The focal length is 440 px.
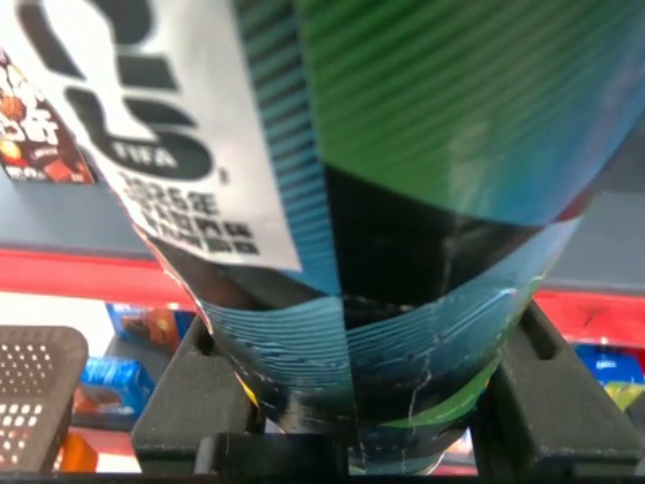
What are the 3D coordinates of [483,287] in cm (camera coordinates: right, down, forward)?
(1.8, 0.5, 5.0)

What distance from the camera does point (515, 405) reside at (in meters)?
0.073

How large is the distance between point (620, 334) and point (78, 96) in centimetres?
41.9

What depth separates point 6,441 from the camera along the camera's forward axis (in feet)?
1.245

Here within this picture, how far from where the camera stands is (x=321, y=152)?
3.5cm

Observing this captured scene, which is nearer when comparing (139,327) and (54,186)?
(54,186)

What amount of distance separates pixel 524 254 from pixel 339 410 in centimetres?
3.9

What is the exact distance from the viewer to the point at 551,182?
41mm

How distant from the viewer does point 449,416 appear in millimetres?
78

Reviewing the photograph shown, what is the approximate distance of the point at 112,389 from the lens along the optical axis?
0.622m

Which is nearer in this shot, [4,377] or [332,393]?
[332,393]

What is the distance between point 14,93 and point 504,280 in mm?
428

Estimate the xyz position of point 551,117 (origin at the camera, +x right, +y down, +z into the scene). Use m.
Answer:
(0.018, -0.010, 0.035)

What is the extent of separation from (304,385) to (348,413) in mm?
11

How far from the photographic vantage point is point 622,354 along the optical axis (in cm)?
61.5

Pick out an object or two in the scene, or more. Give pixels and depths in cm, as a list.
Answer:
- green-and-blue can (432, 163): 3.6 cm

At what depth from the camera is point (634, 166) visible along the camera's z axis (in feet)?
1.522

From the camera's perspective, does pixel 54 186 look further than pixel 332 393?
Yes
